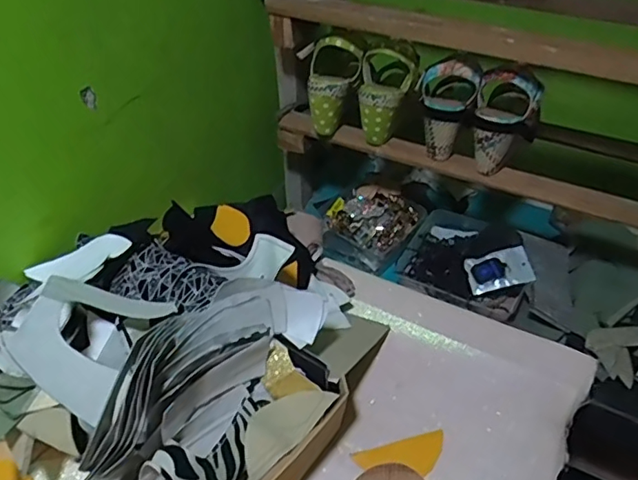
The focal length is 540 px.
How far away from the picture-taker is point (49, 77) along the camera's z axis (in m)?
0.58

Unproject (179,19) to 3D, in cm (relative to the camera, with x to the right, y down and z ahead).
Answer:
(-19.1, -30.2, 73.9)

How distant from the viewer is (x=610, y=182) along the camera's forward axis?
2.915ft

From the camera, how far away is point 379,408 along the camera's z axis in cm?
64.3

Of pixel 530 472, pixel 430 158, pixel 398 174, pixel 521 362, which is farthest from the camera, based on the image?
pixel 398 174

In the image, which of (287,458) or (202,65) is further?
(202,65)

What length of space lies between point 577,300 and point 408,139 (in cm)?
38.3

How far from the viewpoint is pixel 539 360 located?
2.178ft

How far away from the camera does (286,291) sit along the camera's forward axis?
55.7 cm

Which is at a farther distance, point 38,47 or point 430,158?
point 430,158

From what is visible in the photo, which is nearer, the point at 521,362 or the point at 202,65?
the point at 521,362

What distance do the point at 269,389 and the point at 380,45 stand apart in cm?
48.1

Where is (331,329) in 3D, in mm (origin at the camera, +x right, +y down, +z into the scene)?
(16, 113, 680)

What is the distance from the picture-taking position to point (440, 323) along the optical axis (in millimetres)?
718

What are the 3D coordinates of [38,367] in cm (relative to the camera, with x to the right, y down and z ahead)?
(-22.9, 10.4, 43.9)

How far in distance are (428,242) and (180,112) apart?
47.2 cm

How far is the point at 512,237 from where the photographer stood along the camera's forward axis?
91.6 centimetres

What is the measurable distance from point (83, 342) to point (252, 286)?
0.17 meters

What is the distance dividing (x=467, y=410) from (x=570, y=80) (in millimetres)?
499

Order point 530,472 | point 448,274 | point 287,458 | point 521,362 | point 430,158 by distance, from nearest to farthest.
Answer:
1. point 287,458
2. point 530,472
3. point 521,362
4. point 430,158
5. point 448,274

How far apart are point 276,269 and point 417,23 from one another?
356 mm

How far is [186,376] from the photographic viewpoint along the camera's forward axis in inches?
18.81

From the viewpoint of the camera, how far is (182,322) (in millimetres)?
503
